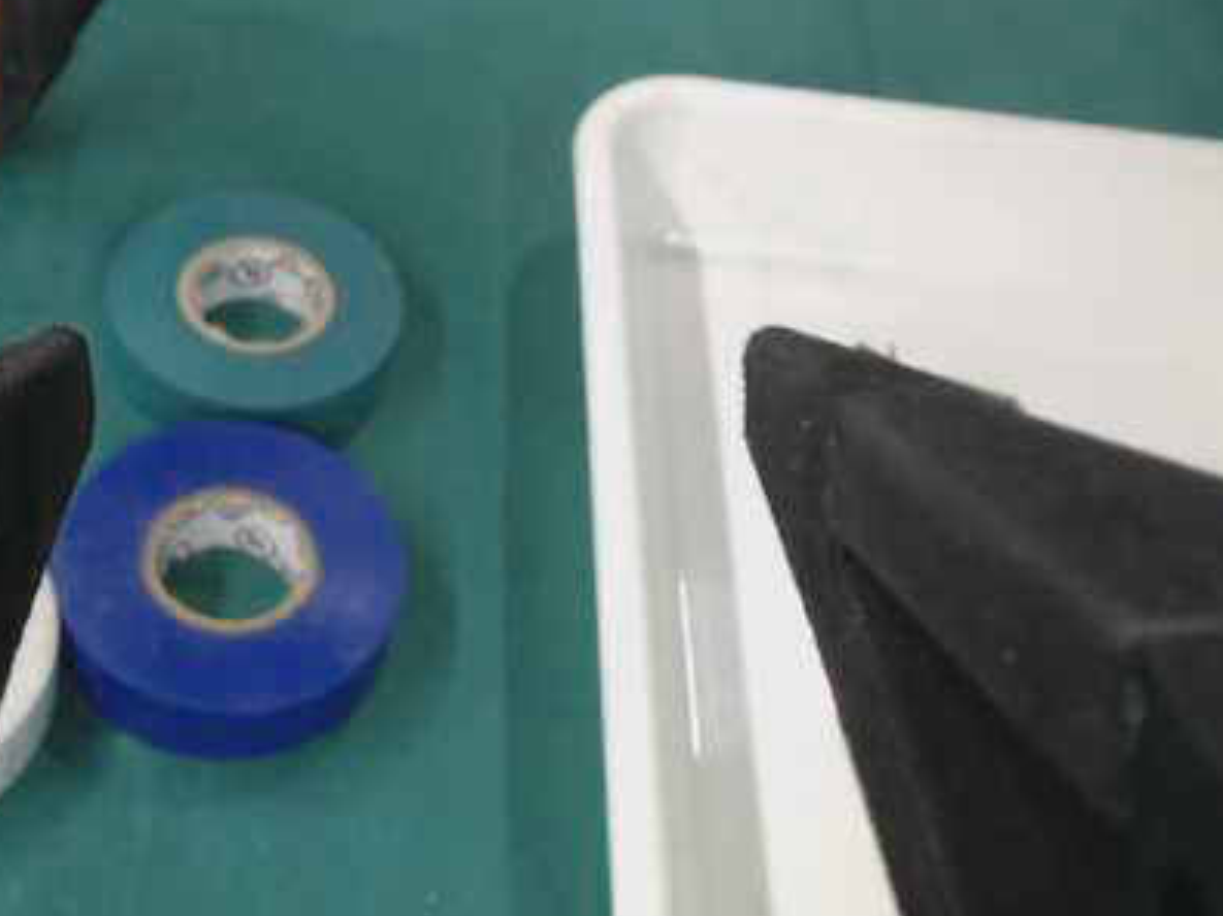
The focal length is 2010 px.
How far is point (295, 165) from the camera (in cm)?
52.7
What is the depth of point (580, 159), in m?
0.481
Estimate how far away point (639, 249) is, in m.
0.507
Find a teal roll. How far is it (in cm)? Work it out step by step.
Position in the image: (258, 304)
Opposite edges: (105, 292), (400, 329)
Size in the image = sqrt((400 - 105)^2 + (329 - 292)^2) = 297 px
True size: about 6.8 cm
Distance from the camera = focal length * true size / size in the image = 2010 * 6.8 / 297 = 46.0 cm
